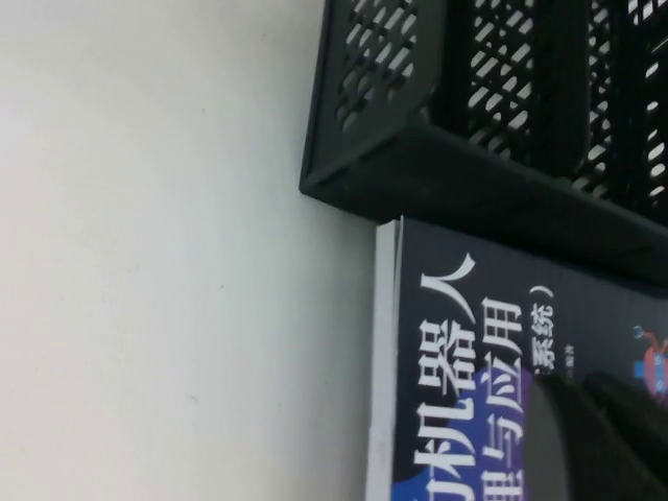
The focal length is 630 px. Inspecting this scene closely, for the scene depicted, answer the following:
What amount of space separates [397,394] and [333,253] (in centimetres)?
10.7

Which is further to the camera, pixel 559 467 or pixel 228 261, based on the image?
pixel 228 261

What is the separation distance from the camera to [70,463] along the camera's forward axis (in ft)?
0.87

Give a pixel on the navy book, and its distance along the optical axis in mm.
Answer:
(470, 366), 298 mm

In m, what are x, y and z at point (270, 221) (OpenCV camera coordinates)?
(-0.032, -0.020, 0.341)

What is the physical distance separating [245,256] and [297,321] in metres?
0.04

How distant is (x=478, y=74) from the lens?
16.50 inches

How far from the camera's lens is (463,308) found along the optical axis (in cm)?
30.5

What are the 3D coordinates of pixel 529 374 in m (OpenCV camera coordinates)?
(0.100, 0.058, 0.318)

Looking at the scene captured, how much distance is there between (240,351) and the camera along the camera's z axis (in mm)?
315

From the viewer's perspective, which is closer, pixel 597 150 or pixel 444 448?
pixel 444 448

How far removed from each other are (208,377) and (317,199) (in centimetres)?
11.6

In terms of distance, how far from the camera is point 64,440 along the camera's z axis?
0.870 feet

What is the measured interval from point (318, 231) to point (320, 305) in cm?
4.2

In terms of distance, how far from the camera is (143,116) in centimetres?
31.6

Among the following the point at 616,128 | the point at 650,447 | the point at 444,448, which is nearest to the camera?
the point at 650,447

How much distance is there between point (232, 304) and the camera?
1.044ft

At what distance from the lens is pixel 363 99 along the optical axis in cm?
29.8
